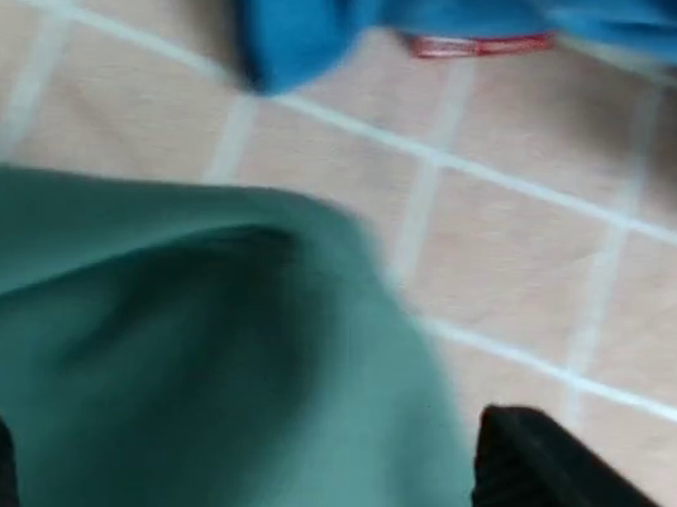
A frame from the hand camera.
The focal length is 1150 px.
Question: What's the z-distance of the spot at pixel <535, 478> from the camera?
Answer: 10.3 centimetres.

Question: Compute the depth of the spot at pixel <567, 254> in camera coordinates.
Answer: 27.9 centimetres.

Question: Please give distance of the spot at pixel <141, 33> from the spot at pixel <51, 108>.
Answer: 2.8 centimetres.

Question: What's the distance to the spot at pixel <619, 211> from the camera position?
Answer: 28.5 centimetres.

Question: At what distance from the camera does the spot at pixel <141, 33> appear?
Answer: 26.1 centimetres.

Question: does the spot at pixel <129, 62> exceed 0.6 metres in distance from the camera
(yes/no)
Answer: No.

